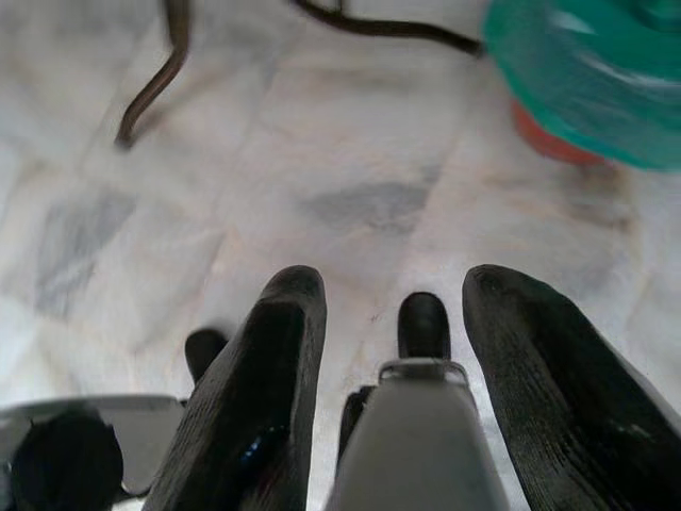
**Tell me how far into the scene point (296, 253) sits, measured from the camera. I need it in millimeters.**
680mm.

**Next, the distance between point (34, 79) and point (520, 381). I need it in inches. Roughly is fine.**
43in.

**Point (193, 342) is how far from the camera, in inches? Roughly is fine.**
26in.

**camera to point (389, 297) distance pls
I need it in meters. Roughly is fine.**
0.65m.

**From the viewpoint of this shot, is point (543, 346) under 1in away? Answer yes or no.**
No.

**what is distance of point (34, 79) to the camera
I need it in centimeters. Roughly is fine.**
87cm.

